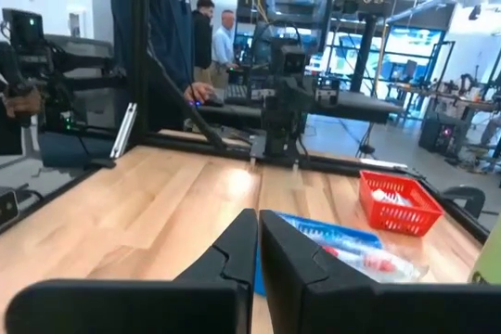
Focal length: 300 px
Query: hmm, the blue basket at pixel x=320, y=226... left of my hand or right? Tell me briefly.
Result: Should be right.
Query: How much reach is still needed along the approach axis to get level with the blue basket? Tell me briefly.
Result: About 23.8cm along the axis.
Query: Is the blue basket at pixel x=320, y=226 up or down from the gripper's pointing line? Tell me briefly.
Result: The gripper should go down.
